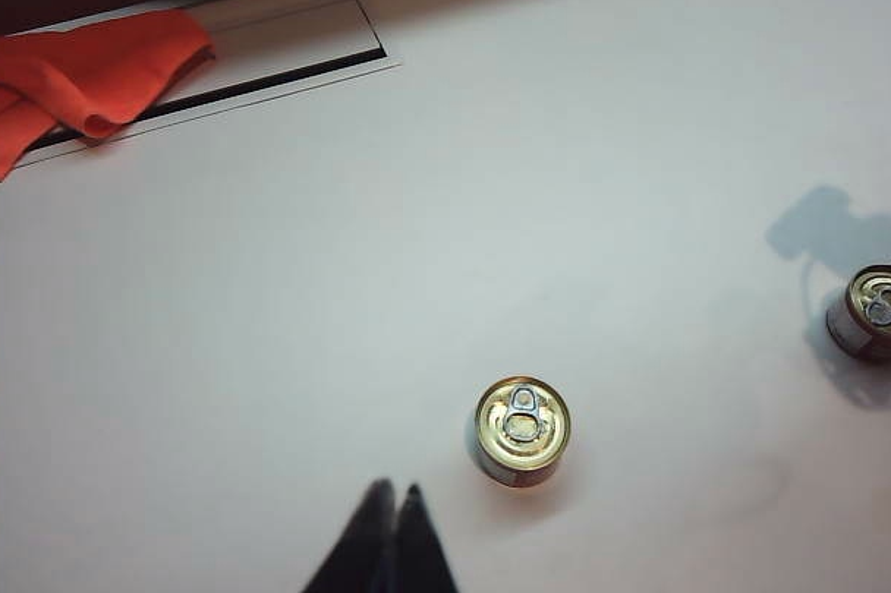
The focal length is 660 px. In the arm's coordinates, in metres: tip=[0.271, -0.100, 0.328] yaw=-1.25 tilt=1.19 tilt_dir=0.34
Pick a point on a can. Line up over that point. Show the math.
Can: pixel (523, 418)
Spot straight below the gripper: below the picture
Offset right in the picture ≈ 0.032 m
Offset up in the picture ≈ 0.117 m
Picture right, in the arm's axes = (cos(yaw), sin(yaw)) = (cos(-1.25), sin(-1.25)) = (0.315, -0.949)
Picture up, in the arm's axes = (-sin(yaw), cos(yaw)) = (0.949, 0.315)
Move = offset right · picture right + offset up · picture up = 0.032 · (0.315, -0.949) + 0.117 · (0.949, 0.315) = (0.121, 0.006) m
Target = tip + move = (0.271, -0.100) + (0.121, 0.006) = (0.392, -0.094) m
Length of the move = √(0.121² + 0.006²) = 0.121 m
Lined up to begin with (within 0.02 m)? 0.121 ≥ 0.02, so no
